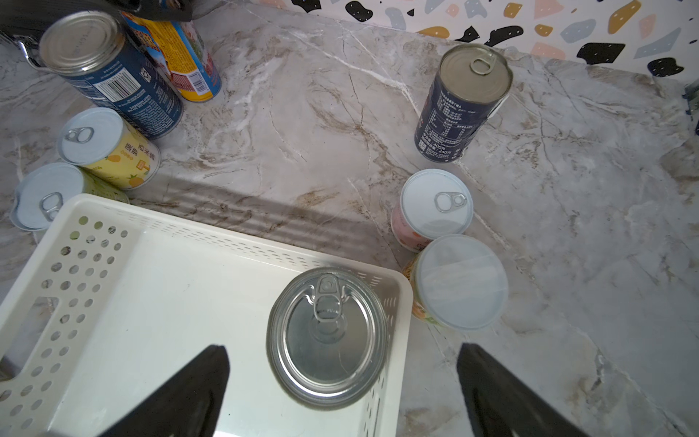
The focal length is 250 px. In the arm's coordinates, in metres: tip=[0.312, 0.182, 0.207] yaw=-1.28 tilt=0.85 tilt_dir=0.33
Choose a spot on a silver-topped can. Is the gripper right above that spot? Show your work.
Silver-topped can: at (326, 328)
Going straight down, the gripper lands at: (351, 342)
Gap right in the picture ~ -0.018 m
Gap up in the picture ~ 0.007 m
Picture right, in the arm's axes = (cos(yaw), sin(yaw)) = (cos(-1.28), sin(-1.28)) = (0.287, -0.958)
Picture up, in the arm's axes = (-sin(yaw), cos(yaw)) = (0.958, 0.287)
Move = gap right * picture right + gap up * picture up = -0.018 * (0.287, -0.958) + 0.007 * (0.958, 0.287) = (0.002, 0.019) m
New position = tip + move = (0.312, 0.182) + (0.002, 0.019) = (0.314, 0.201) m
Distance to move = sqrt(0.002**2 + 0.019**2) = 0.019 m
Lined up (within 0.02 m)? 0.019 < 0.02, so yes
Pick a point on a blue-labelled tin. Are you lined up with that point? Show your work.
Blue-labelled tin: at (472, 82)
Going straight down, the gripper lands at: (351, 342)
Gap right in the picture ~ 0.122 m
Gap up in the picture ~ 0.222 m
Picture right, in the arm's axes = (cos(yaw), sin(yaw)) = (cos(-1.28), sin(-1.28)) = (0.287, -0.958)
Picture up, in the arm's axes = (-sin(yaw), cos(yaw)) = (0.958, 0.287)
Move = gap right * picture right + gap up * picture up = 0.122 * (0.287, -0.958) + 0.222 * (0.958, 0.287) = (0.248, -0.053) m
New position = tip + move = (0.312, 0.182) + (0.248, -0.053) = (0.560, 0.129) m
Distance to move = sqrt(0.248**2 + (-0.053)**2) = 0.254 m
Lined up (within 0.02 m)? 0.254 >= 0.02, so no
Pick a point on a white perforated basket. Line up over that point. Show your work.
White perforated basket: at (164, 286)
Going straight down, the gripper lands at: (351, 342)
Gap right in the picture ~ -0.222 m
Gap up in the picture ~ 0.048 m
Picture right, in the arm's axes = (cos(yaw), sin(yaw)) = (cos(-1.28), sin(-1.28)) = (0.287, -0.958)
Picture up, in the arm's axes = (-sin(yaw), cos(yaw)) = (0.958, 0.287)
Move = gap right * picture right + gap up * picture up = -0.222 * (0.287, -0.958) + 0.048 * (0.958, 0.287) = (-0.018, 0.226) m
New position = tip + move = (0.312, 0.182) + (-0.018, 0.226) = (0.294, 0.408) m
Distance to move = sqrt((-0.018)**2 + 0.226**2) = 0.227 m
Already lined up (within 0.02 m)? 0.227 >= 0.02, so no
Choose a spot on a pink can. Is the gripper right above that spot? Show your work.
Pink can: at (433, 211)
Going straight down, the gripper lands at: (351, 342)
Gap right in the picture ~ 0.084 m
Gap up in the picture ~ 0.112 m
Picture right, in the arm's axes = (cos(yaw), sin(yaw)) = (cos(-1.28), sin(-1.28)) = (0.287, -0.958)
Picture up, in the arm's axes = (-sin(yaw), cos(yaw)) = (0.958, 0.287)
Move = gap right * picture right + gap up * picture up = 0.084 * (0.287, -0.958) + 0.112 * (0.958, 0.287) = (0.131, -0.048) m
New position = tip + move = (0.312, 0.182) + (0.131, -0.048) = (0.443, 0.134) m
Distance to move = sqrt(0.131**2 + (-0.048)**2) = 0.140 m
Lined up (within 0.02 m)? 0.140 >= 0.02, so no
